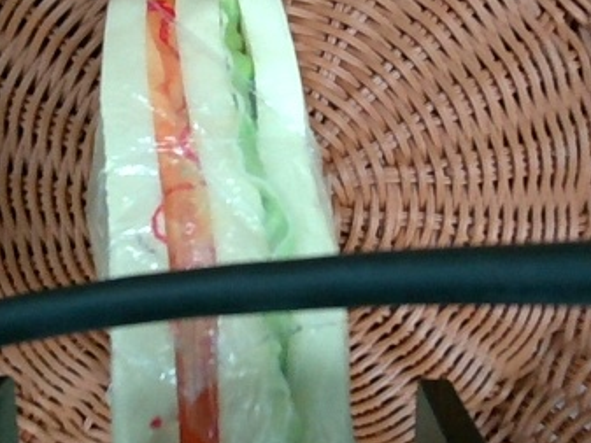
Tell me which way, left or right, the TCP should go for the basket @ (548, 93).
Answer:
That's right.
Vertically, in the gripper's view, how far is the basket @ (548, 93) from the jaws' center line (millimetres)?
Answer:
A correction of 68 millimetres up.
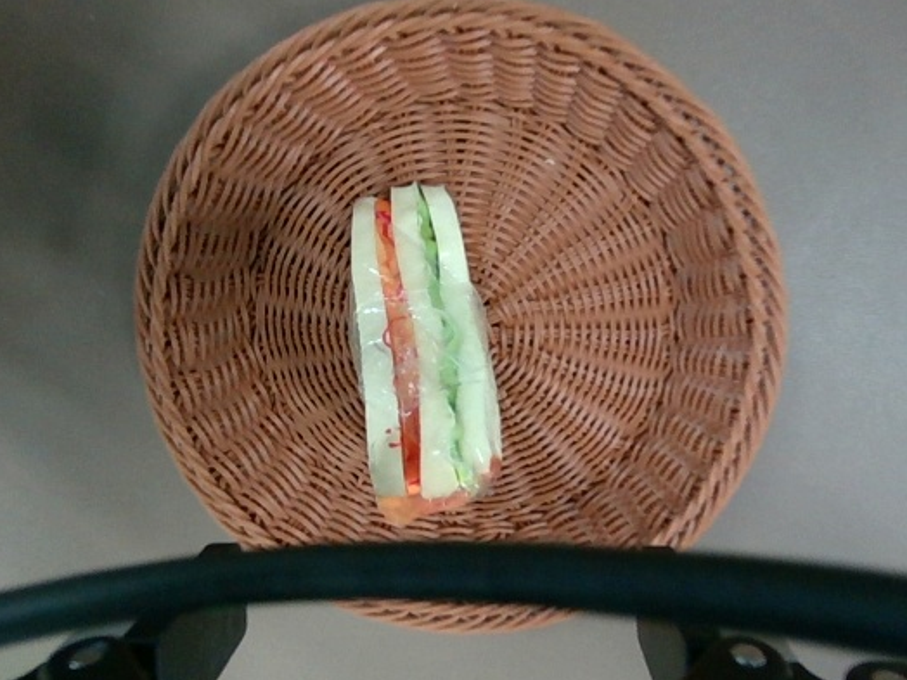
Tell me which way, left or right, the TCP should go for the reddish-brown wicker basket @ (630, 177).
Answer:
That's right.
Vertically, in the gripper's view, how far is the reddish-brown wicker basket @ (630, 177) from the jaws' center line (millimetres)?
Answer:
A correction of 102 millimetres up.
